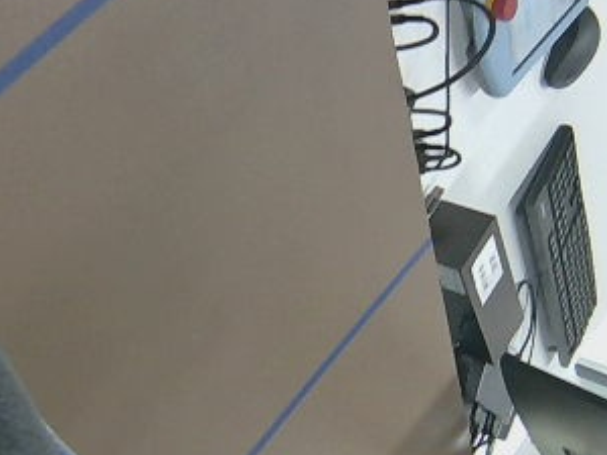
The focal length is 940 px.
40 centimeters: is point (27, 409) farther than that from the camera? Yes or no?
no
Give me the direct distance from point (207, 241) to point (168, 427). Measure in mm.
roughly 133 millimeters
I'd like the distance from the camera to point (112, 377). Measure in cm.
roughly 57.0 centimeters
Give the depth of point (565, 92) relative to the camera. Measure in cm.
roughly 122.9 centimeters
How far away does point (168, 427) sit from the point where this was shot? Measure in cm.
roughly 63.1 centimeters
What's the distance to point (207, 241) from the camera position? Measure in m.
roughly 0.607 meters
